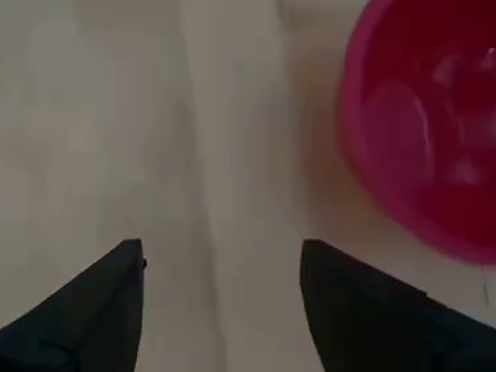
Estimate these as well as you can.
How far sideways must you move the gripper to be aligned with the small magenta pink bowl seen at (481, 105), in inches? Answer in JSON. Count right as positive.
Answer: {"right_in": 4.9}
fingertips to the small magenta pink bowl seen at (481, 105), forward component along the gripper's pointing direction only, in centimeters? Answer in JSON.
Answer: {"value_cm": 11.1}
